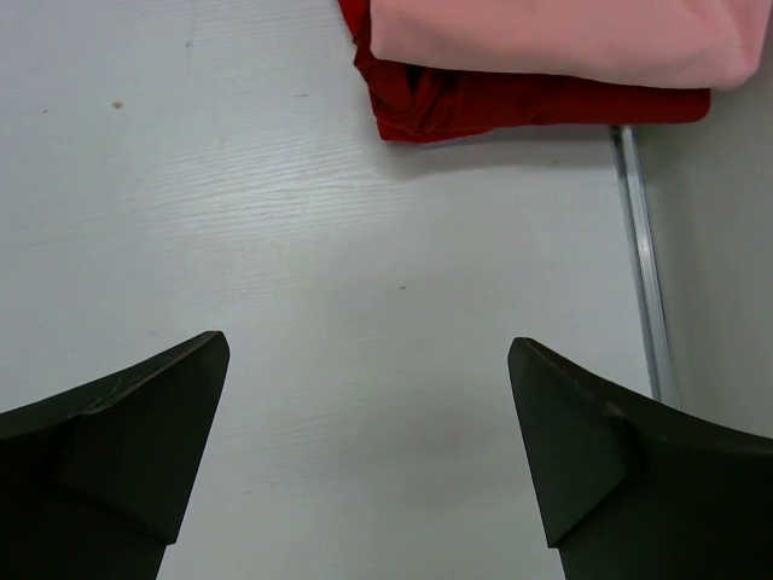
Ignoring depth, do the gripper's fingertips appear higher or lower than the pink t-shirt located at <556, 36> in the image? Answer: In the image, the gripper's fingertips appear lower than the pink t-shirt located at <556, 36>.
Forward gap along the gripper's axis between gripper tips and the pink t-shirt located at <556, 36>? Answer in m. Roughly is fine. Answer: Something like 0.19 m.
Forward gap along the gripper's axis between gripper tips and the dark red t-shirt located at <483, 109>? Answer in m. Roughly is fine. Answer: Something like 0.20 m.
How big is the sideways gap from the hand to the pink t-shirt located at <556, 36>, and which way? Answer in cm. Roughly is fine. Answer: My estimate is 10 cm right.
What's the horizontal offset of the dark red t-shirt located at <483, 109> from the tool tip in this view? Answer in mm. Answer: Should be 67 mm right.
